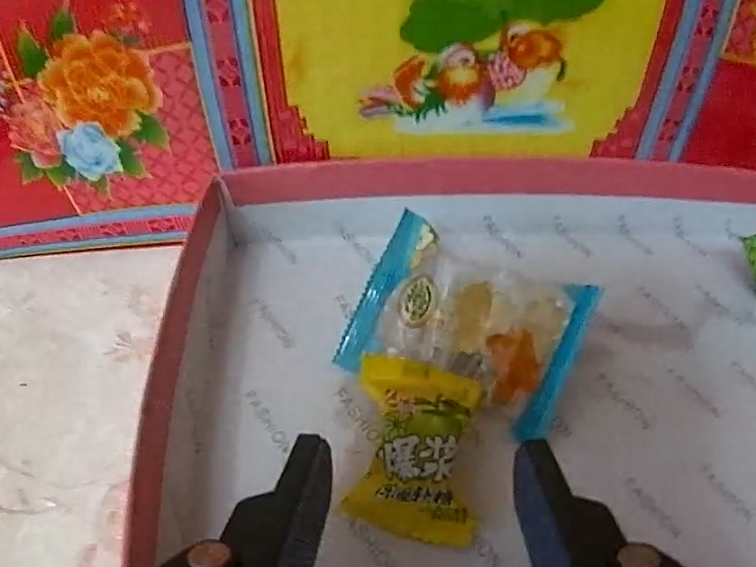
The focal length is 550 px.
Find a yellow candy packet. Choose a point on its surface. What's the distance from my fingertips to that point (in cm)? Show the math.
Where the fingertips would meet: pixel (417, 451), depth ≈ 13.1 cm
Yellow candy packet: pixel (403, 492), depth ≈ 12.8 cm
Forward = object depth - fingertip depth = 12.8 - 13.1 = -0.3 cm
Right of the fingertips ≈ -0.3 cm
Down from the fingertips ≈ 1.0 cm
Distance = √(forward² + right² + down²) = √((-0.3)² + (-0.3)² + 1.0²) = 1.1 cm
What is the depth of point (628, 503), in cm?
14.0
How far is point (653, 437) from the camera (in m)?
0.152
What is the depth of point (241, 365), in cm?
16.2
